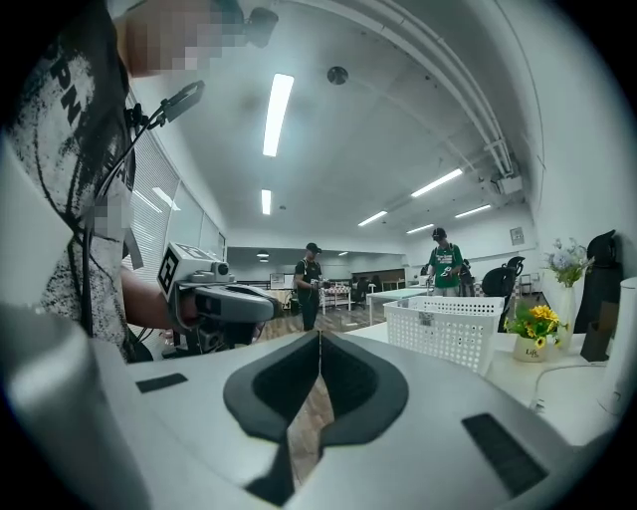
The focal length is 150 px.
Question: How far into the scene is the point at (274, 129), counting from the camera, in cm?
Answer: 154

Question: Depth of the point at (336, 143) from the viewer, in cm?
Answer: 269

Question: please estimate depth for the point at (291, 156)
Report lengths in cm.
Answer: 301

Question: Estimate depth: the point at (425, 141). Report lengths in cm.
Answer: 229

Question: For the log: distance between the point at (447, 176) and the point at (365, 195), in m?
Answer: 2.61

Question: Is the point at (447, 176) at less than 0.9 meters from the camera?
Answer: nope

